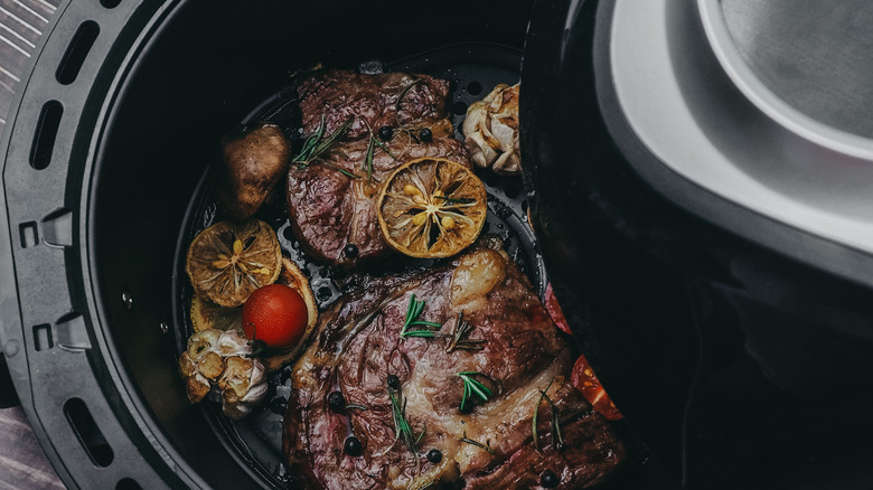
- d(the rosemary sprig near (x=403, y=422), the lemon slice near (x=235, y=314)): 10.6cm
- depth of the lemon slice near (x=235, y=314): 41.8cm
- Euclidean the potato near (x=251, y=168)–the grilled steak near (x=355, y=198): 5.2cm
